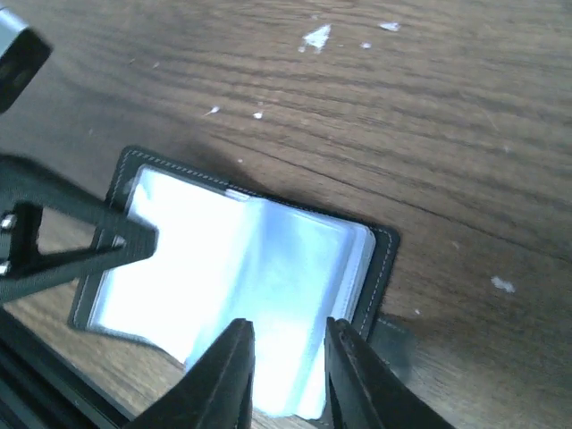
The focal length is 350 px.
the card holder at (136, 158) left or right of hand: left
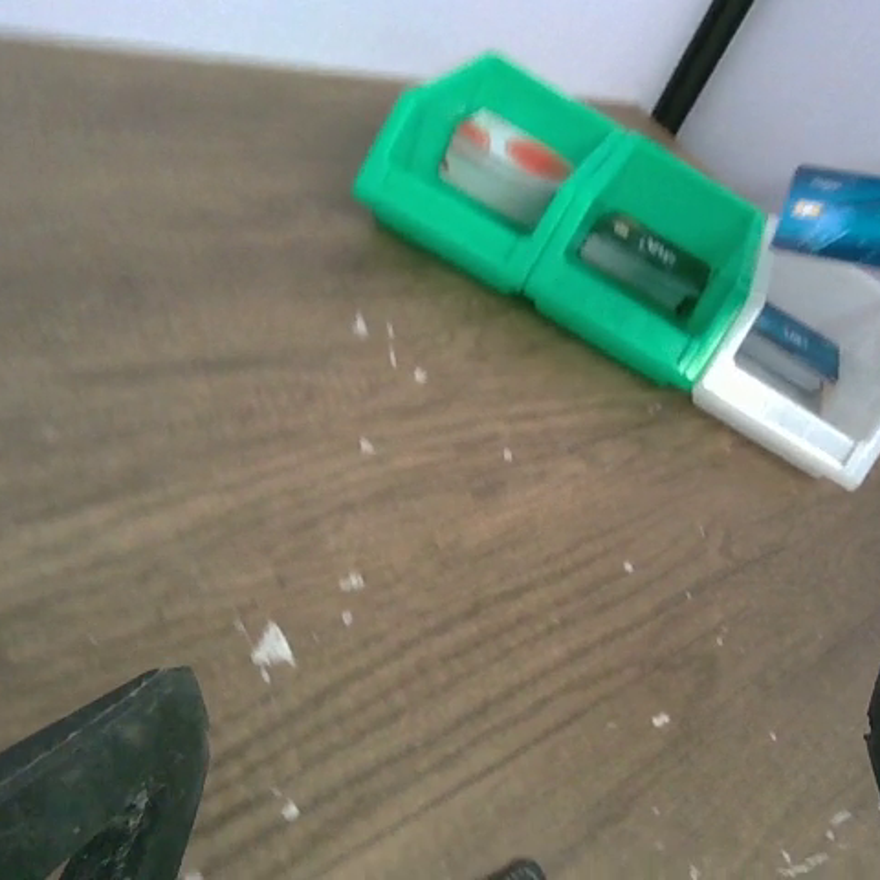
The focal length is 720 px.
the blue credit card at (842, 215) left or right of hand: right
